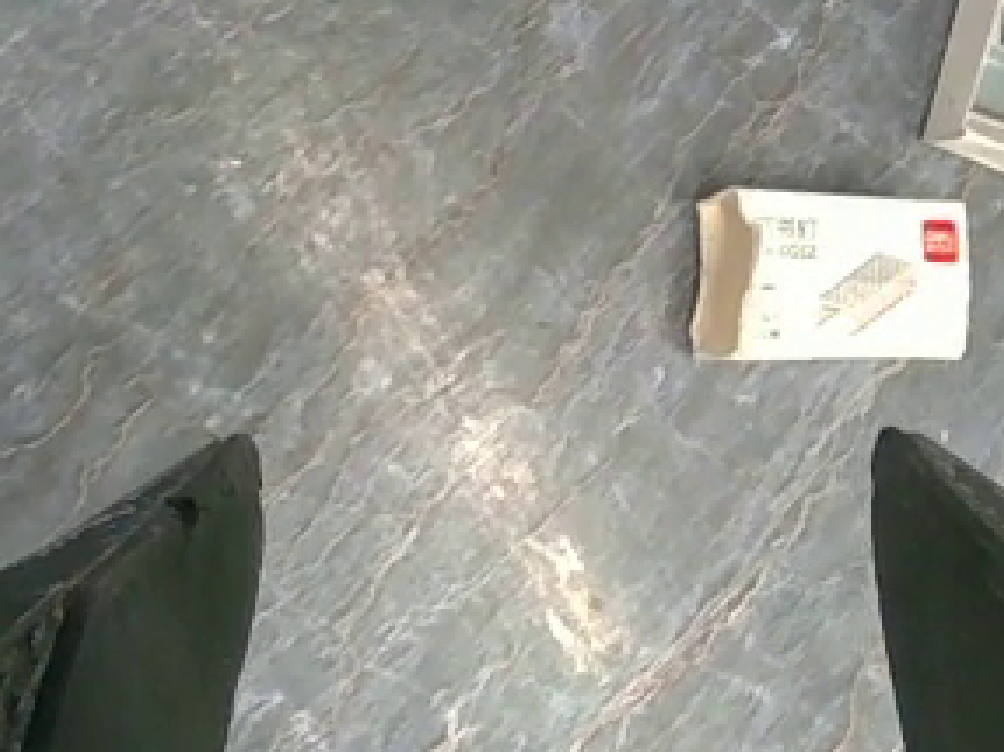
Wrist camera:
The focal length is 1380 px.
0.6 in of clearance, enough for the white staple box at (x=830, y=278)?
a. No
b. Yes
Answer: a.
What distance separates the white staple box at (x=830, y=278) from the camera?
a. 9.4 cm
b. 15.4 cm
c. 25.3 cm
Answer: c.
